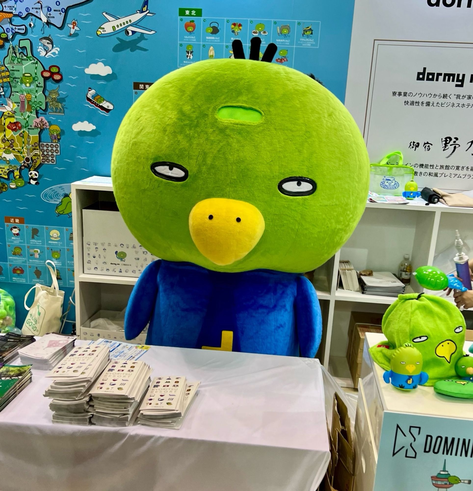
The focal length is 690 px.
Q1. Width of the canvas tote bag seen at (44, 306) please. No need to be exact. Say it as you would aloud.
A1. eighteen centimetres

Q2. What's the grasp width for the small bird plush figure seen at (406, 369)? No need to be exact. Say it as you would aloud.
A2. eleven centimetres

Q3. Please tell me whether the cardboard box seen at (111, 243) or the small bird plush figure seen at (406, 369) is farther from the camera.
A3. the cardboard box

Q4. Actual length of the brochure with icons seen at (77, 373), please. No need to be exact. Say it as you would aloud.
A4. nineteen centimetres

